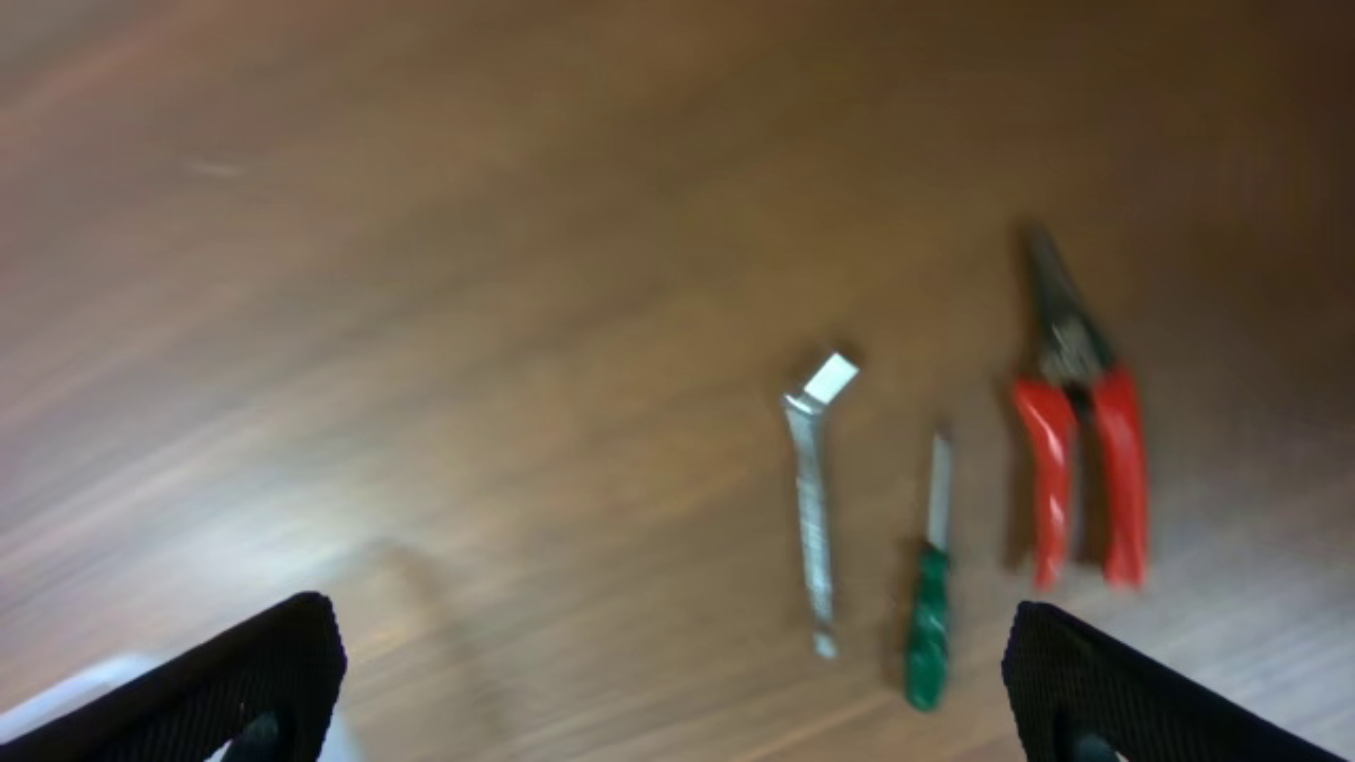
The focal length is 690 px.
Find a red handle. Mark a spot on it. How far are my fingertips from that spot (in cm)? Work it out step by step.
Where the fingertips would meet: at (669, 631), depth ~ 9.5 cm
Red handle: at (1042, 401), depth ~ 31.4 cm
Ahead = object depth - fingertip depth = 31.4 - 9.5 = 21.9 cm
Right of the fingertips ~ 17.1 cm
Down from the fingertips ~ -2.4 cm
Straight-line distance = sqrt(ahead**2 + right**2 + down**2) = sqrt(21.9**2 + 17.1**2 + (-2.4)**2) = 27.9 cm
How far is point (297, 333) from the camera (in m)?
0.367
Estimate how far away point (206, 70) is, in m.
0.382
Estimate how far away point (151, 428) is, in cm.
37.3
